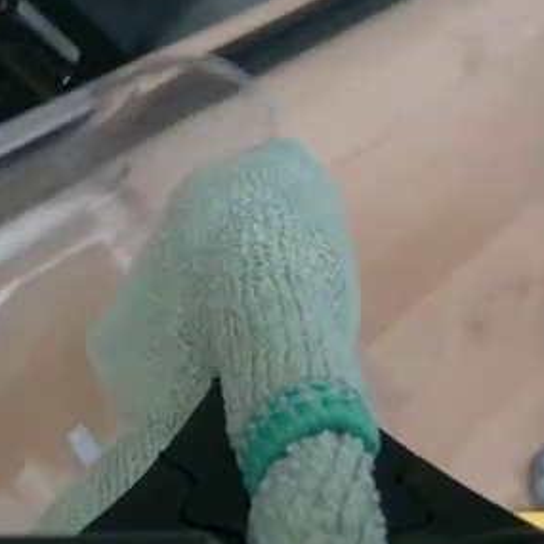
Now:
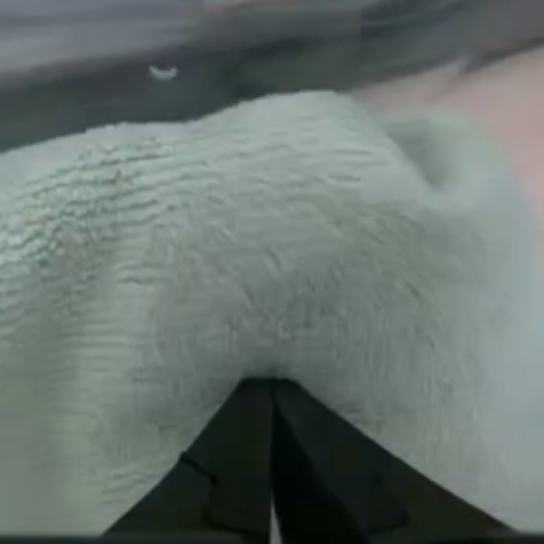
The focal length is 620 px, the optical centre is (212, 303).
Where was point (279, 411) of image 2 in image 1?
on the gripper
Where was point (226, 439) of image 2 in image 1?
on the gripper
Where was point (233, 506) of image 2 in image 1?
on the gripper
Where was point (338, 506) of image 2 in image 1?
on the gripper
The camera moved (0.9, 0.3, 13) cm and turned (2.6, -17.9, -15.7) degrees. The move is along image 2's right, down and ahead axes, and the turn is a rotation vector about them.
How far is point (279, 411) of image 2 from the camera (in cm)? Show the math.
Same point in image 1: it moves with the camera, so can't triangulate
Depth by eye ≈ 9.1 cm
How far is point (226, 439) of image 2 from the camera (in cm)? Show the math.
Same point in image 1: it moves with the camera, so can't triangulate
Depth by eye ≈ 8.0 cm
